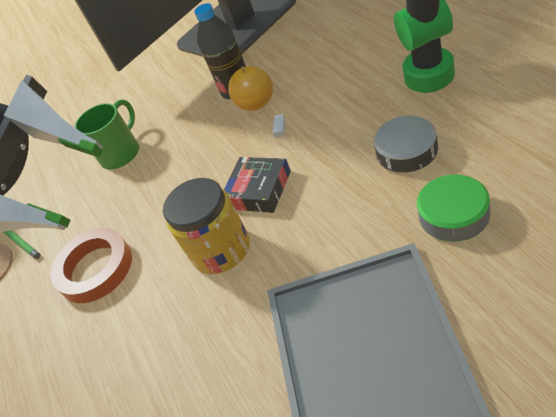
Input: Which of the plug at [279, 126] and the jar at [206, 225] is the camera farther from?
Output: plug
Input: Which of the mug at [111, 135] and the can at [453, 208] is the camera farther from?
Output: mug
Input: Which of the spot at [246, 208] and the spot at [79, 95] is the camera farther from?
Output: spot at [79, 95]
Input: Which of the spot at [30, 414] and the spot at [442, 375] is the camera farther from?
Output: spot at [30, 414]
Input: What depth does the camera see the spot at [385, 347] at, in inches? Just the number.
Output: 25.5
